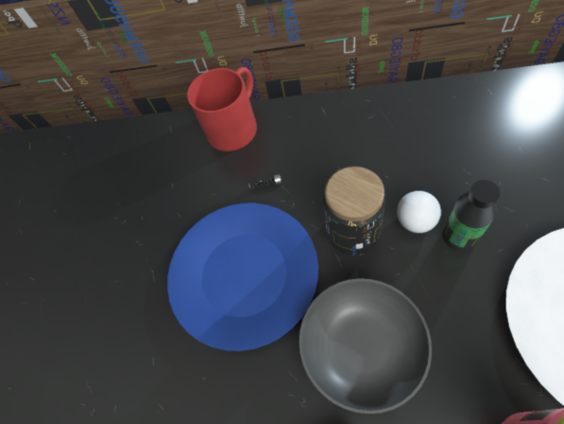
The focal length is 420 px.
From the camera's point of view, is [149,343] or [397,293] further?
[149,343]

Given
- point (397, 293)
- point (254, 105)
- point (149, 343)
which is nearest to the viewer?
point (397, 293)

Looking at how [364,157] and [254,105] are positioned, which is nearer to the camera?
[364,157]

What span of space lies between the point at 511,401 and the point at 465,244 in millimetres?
187

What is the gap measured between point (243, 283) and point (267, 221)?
0.10 meters

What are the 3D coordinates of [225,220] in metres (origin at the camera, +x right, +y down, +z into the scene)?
(-0.085, 0.013, 0.622)

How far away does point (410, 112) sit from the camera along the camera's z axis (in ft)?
2.23

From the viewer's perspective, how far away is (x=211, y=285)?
1.927 ft

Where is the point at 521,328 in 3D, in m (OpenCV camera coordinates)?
(0.284, 0.138, 0.494)

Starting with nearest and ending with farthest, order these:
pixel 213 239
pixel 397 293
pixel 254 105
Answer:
pixel 397 293, pixel 213 239, pixel 254 105

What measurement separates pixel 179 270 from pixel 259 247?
119 millimetres

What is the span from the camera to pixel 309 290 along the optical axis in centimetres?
55.2

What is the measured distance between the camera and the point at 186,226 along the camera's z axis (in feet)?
2.10

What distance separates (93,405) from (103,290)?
0.15 meters

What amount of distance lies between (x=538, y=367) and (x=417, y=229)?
8.07 inches

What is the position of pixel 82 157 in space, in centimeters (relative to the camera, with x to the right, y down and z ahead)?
(-35.4, -9.6, 73.7)

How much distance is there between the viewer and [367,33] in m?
0.85

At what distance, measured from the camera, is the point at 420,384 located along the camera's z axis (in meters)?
0.46

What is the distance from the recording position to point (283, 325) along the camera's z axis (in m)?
0.54

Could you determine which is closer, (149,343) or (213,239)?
(149,343)

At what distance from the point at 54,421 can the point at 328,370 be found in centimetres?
35.8

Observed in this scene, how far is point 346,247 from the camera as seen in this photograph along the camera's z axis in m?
0.56

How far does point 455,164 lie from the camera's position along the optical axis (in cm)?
62.5
